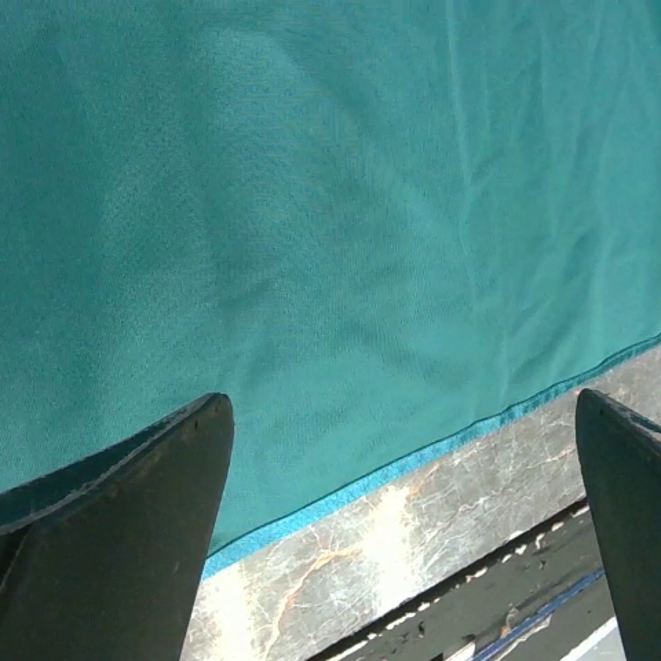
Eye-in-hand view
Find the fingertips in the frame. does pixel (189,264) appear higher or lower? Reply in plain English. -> In the frame, pixel (189,264) appears higher than the fingertips.
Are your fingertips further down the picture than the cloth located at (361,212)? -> Yes.
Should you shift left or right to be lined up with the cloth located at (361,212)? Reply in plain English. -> Hmm, left.
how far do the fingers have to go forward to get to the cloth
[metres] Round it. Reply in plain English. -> Still 0.10 metres.
